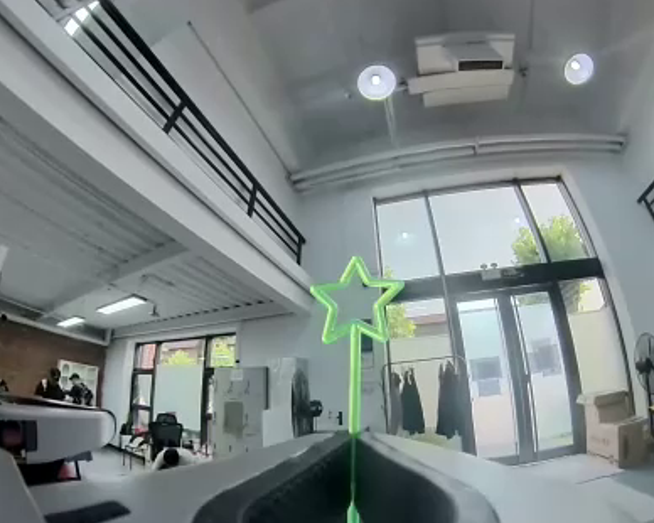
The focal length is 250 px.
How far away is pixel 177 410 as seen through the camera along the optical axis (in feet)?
12.812

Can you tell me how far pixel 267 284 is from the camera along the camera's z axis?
2.729 meters

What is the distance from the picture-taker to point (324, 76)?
3.729 m

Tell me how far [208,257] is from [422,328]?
2.691 meters

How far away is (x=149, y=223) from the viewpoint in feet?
7.047

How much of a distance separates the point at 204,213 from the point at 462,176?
150.13 inches

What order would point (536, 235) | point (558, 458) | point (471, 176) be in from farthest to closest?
point (471, 176) > point (536, 235) > point (558, 458)

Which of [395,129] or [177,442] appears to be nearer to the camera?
[177,442]

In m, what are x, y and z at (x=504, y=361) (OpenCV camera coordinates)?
(2.281, 1.228, 2.615)

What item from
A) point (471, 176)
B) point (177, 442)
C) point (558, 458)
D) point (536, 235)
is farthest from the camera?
point (471, 176)

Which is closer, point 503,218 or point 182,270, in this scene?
point 182,270

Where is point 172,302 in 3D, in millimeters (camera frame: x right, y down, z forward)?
(-2434, 569, 3729)

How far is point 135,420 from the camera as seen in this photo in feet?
13.642

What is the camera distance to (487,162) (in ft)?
12.208

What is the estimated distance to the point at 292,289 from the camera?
318.2cm

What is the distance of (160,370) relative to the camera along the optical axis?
14.609ft

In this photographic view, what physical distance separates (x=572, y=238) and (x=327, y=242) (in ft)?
12.926

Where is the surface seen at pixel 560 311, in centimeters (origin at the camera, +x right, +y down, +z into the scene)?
(318.5, 55.6, 260.0)

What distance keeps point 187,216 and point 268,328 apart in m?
2.278

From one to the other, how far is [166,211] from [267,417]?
2445mm

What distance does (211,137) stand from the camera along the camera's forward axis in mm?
2584

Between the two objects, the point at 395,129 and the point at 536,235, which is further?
the point at 395,129

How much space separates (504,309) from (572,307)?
1041mm
